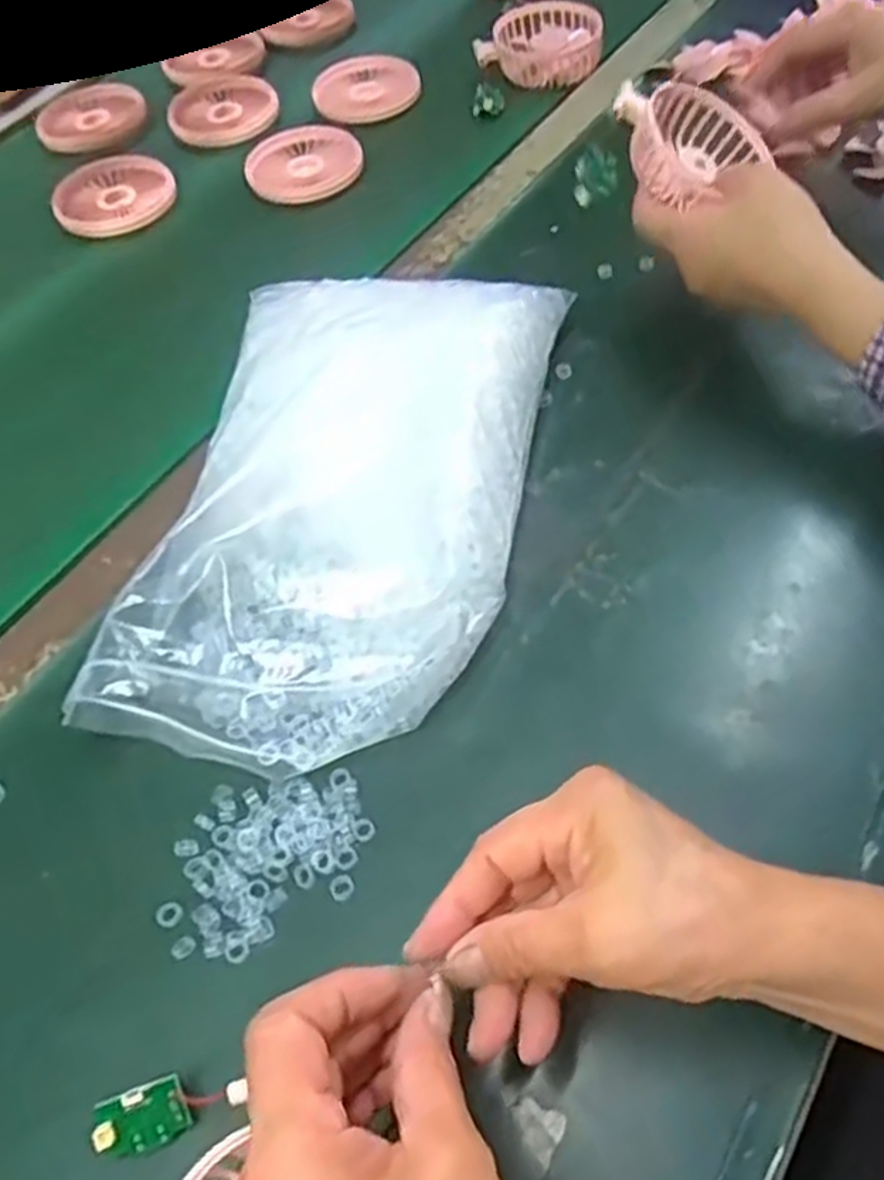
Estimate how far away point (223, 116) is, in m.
0.72
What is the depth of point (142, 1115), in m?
0.32
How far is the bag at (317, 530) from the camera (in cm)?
45.3
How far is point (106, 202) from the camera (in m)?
0.66
